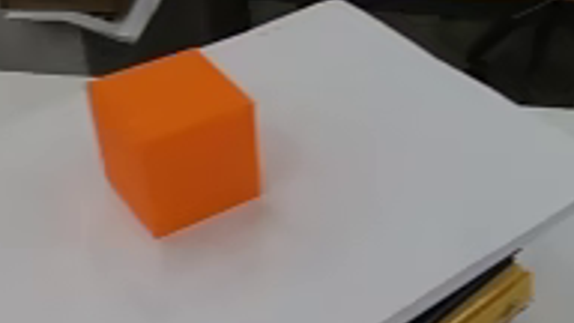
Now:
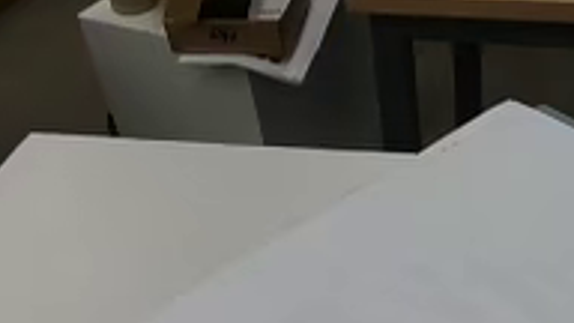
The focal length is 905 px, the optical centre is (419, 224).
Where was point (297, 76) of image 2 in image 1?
[131, 35]
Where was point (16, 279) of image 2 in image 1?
out of view
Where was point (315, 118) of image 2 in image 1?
hidden
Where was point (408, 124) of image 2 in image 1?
hidden
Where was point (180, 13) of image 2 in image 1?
out of view
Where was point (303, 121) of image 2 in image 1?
hidden
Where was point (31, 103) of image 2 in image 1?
out of view
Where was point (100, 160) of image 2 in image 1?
out of view
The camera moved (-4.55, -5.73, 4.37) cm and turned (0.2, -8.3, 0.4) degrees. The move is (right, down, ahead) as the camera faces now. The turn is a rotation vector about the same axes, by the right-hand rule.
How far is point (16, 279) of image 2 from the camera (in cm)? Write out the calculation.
Same point in image 1: out of view, so can't triangulate
Estimated depth ≈ 65.9 cm
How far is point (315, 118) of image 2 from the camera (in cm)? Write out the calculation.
Same point in image 1: hidden, so can't triangulate
Estimated depth ≈ 177.5 cm
